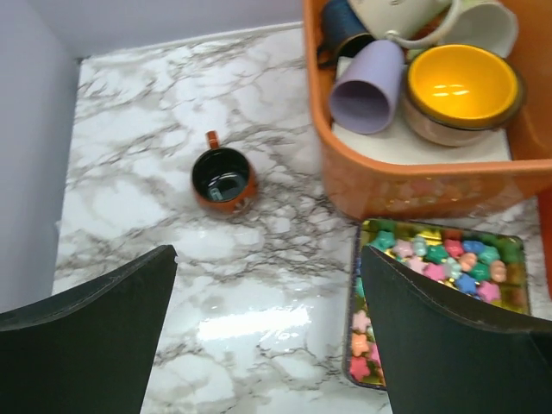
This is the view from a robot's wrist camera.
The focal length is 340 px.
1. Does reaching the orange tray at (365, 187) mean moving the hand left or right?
right
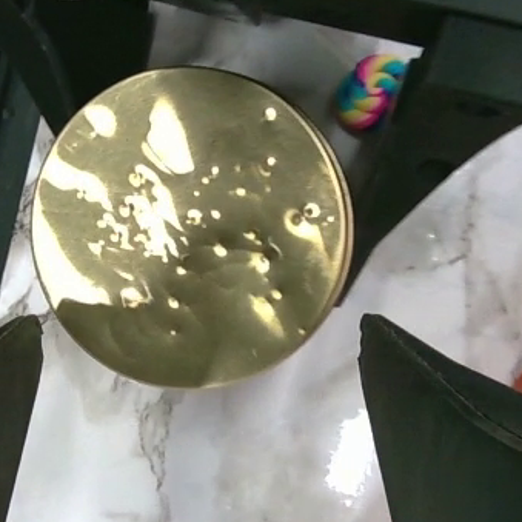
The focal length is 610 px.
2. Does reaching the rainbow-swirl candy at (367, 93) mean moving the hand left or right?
right
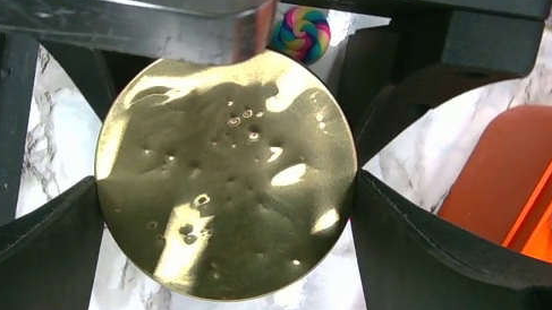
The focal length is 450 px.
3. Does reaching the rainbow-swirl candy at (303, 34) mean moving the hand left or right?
right
